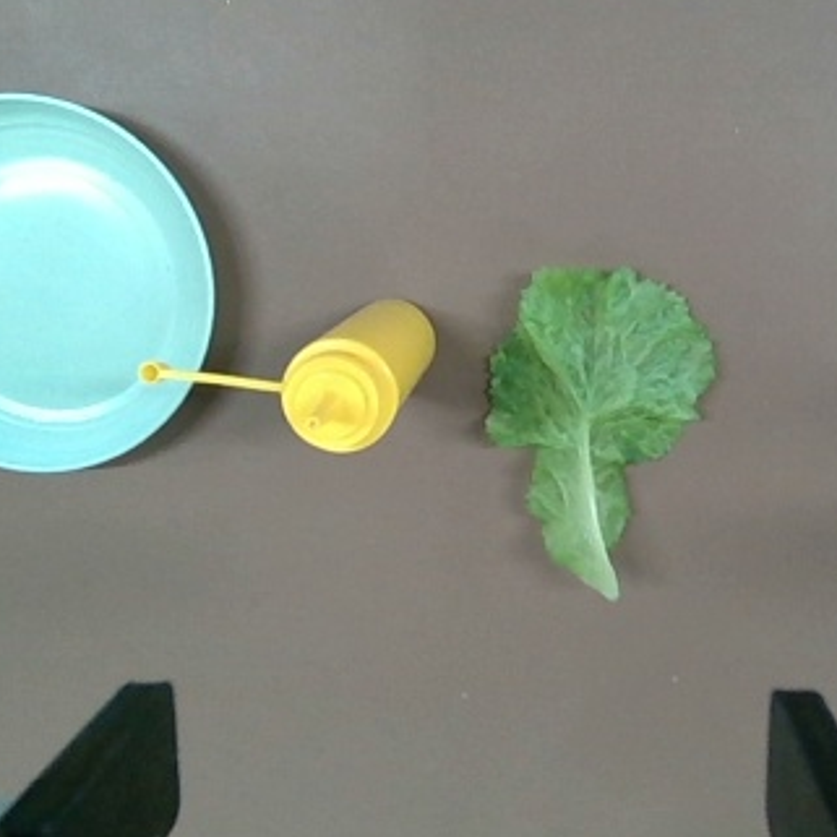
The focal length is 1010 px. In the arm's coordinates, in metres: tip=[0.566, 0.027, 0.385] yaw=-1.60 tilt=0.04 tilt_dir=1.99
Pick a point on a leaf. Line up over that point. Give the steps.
Leaf: at (603, 368)
Where the gripper would land: (547, 365)
Offset right in the picture ≈ 0.029 m
Offset up in the picture ≈ -0.001 m
Picture right, in the arm's axes = (cos(yaw), sin(yaw)) = (cos(-1.60), sin(-1.60)) = (-0.029, -1.000)
Picture up, in the arm's axes = (-sin(yaw), cos(yaw)) = (1.000, -0.029)
Move = offset right · picture right + offset up · picture up = 0.029 · (-0.029, -1.000) + (-0.001) · (1.000, -0.029) = (-0.002, -0.029) m
Target = tip + move = (0.566, 0.027) + (-0.002, -0.029) = (0.564, -0.002) m
Length of the move = √((-0.002)² + (-0.029)²) = 0.029 m
Lined up before moving (within 0.02 m)? 0.029 ≥ 0.02, so no
